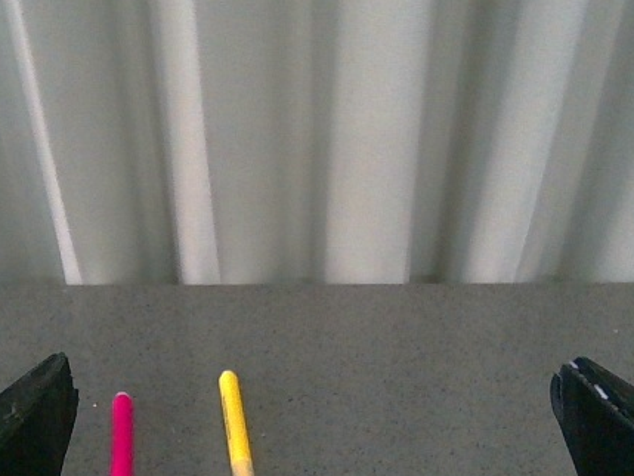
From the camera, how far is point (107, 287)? 63.4 cm.
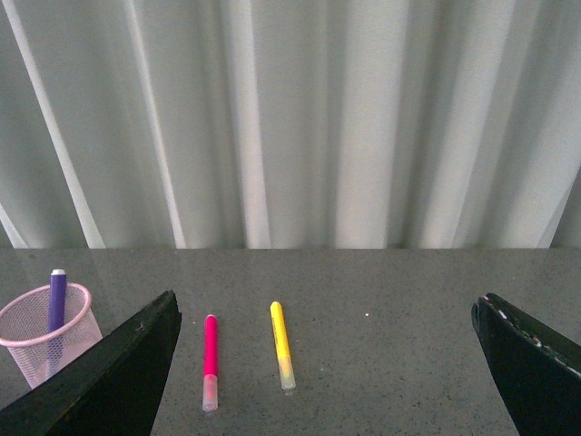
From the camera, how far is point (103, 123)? 57.2 cm.
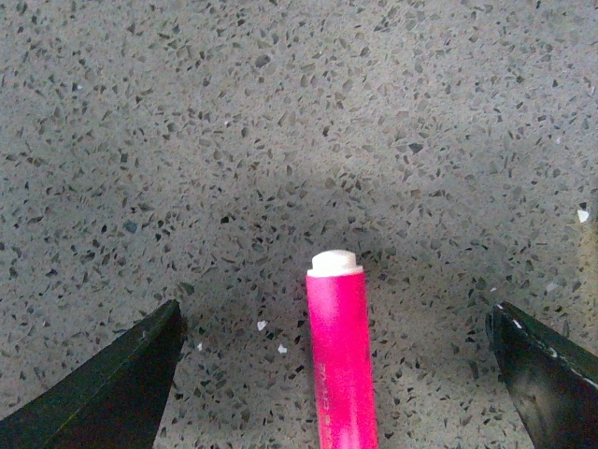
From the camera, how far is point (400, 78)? 10.9 cm.
